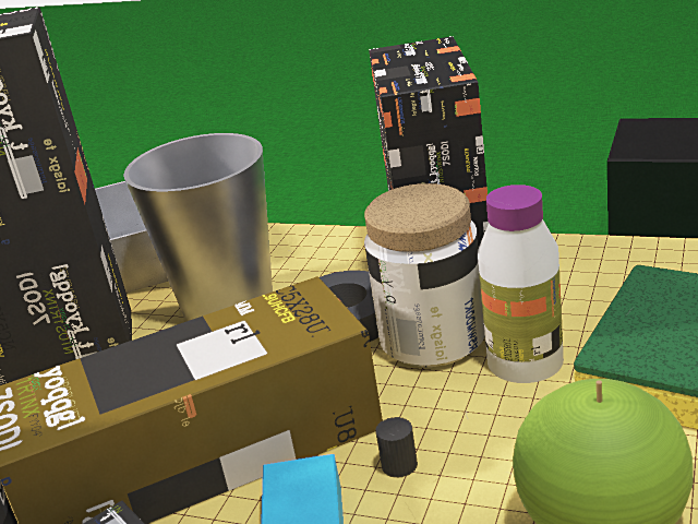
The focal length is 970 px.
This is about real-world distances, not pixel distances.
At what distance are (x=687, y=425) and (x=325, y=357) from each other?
191 millimetres

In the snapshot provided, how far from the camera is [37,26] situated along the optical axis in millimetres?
561

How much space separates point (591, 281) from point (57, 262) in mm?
344

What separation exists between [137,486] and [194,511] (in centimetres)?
3.5

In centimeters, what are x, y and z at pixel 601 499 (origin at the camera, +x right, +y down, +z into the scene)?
(10.4, 9.8, 39.8)

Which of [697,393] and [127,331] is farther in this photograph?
[127,331]

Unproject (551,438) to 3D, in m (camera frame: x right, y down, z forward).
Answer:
(0.087, 0.076, 0.413)

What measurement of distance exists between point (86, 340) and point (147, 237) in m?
0.11

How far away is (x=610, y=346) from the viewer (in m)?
0.53

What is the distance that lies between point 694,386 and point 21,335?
0.40m

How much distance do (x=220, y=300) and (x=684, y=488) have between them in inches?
13.04

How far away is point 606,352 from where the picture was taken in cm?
52.4

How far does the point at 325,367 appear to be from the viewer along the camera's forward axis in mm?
505

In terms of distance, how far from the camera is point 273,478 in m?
0.48

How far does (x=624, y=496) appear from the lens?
39.7 cm

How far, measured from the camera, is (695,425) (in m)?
0.50

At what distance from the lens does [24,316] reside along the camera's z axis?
1.999ft

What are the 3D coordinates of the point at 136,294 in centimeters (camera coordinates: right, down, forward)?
(-15.7, 2.4, 71.6)

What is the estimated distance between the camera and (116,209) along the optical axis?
31.43 inches
